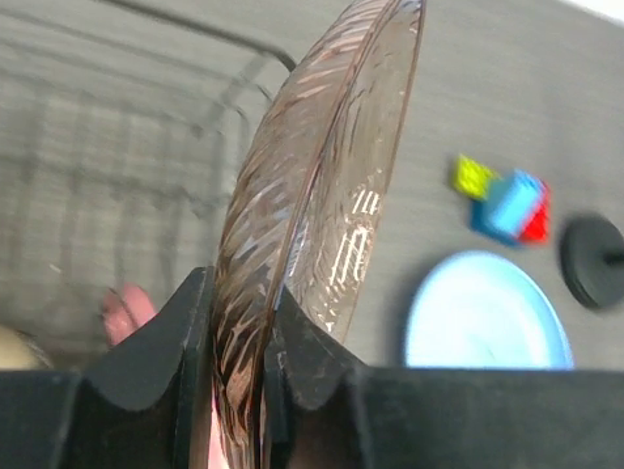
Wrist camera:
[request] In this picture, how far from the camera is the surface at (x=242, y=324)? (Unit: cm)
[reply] 11.4cm from the camera.
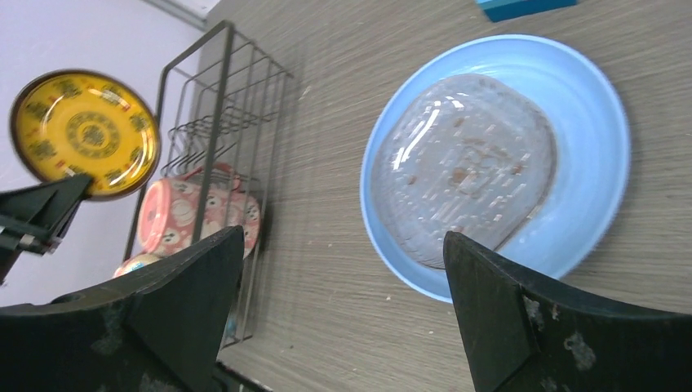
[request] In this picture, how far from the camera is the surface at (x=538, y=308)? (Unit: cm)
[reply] 7.5cm from the camera.
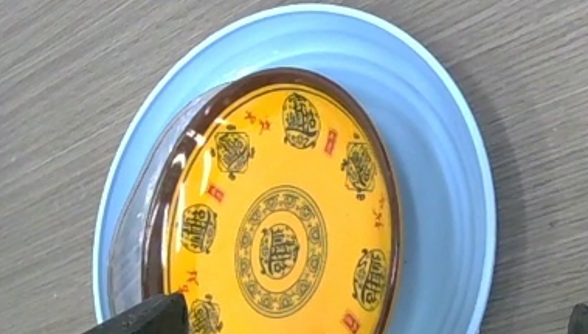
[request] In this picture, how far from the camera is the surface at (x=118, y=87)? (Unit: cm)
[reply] 39.2cm from the camera.
